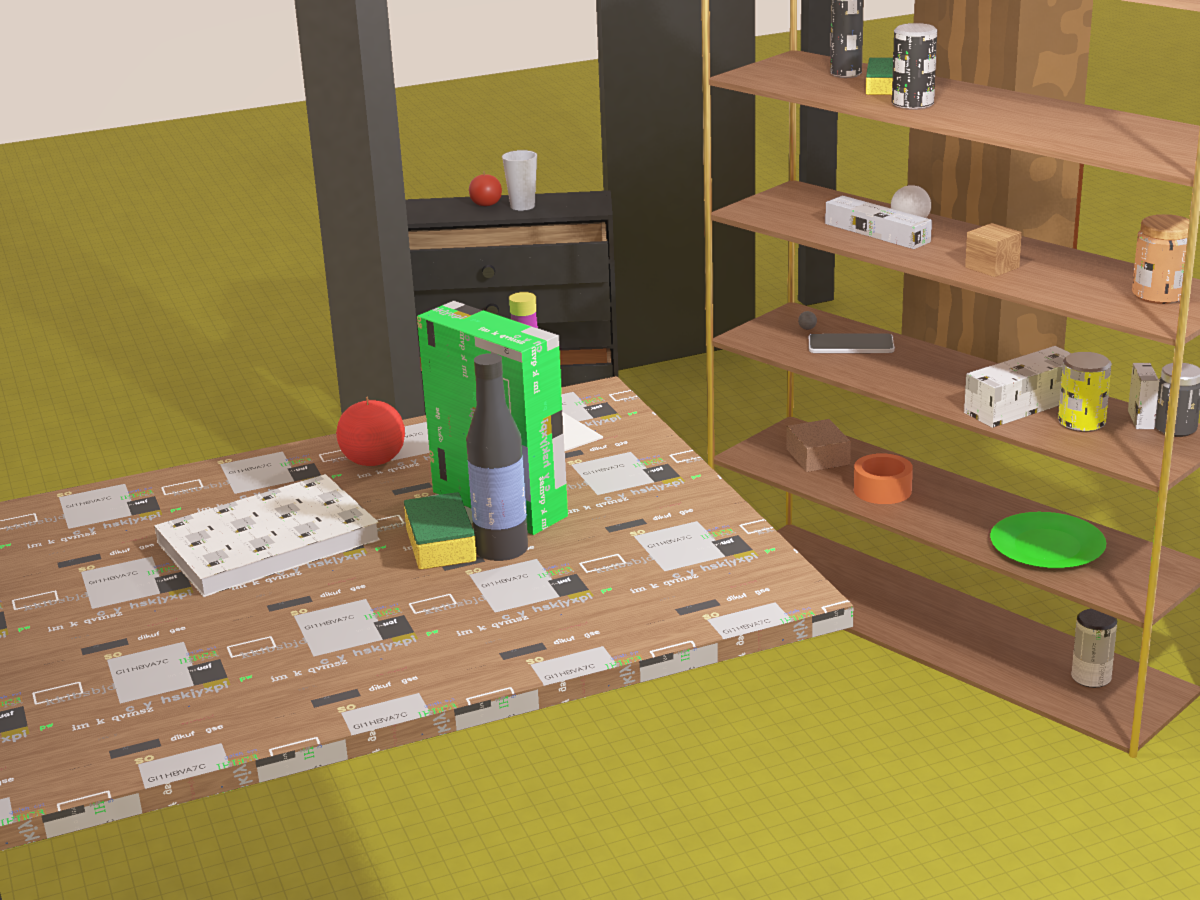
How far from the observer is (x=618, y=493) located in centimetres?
214.2

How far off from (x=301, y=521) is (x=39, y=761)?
45.2 cm

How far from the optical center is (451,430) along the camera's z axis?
6.866 ft

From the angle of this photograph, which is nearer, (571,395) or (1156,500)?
(571,395)

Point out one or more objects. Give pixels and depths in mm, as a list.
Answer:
- bottle (495, 468): 1960 mm
- box (524, 398): 1982 mm

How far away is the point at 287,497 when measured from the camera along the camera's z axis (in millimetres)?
2115

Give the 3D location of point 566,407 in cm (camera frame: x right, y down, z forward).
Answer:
(-4.3, -5.5, 235.9)

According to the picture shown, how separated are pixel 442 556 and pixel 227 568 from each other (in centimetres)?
23.3

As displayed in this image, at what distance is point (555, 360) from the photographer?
2.002m

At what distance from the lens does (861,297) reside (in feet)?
15.414

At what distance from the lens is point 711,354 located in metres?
3.273

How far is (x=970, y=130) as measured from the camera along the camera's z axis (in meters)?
2.737

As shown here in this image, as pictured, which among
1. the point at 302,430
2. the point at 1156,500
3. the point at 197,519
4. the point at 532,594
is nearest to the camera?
the point at 532,594

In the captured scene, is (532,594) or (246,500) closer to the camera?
(532,594)

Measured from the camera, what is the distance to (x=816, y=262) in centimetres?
461.5

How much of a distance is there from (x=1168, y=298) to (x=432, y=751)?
1.372 meters

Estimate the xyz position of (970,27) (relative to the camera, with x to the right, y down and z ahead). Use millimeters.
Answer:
(781, -891, 3829)

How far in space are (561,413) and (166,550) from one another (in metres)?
0.475
